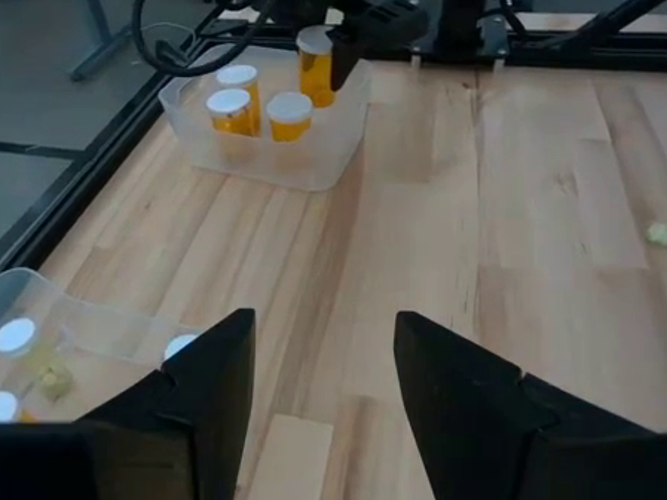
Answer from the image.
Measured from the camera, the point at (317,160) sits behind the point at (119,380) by 11.9cm.
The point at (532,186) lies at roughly 49.3cm from the camera.
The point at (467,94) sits 62.0cm from the camera.
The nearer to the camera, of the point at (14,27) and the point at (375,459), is the point at (375,459).
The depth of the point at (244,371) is 8.9cm.
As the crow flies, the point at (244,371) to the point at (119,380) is 30.0cm.
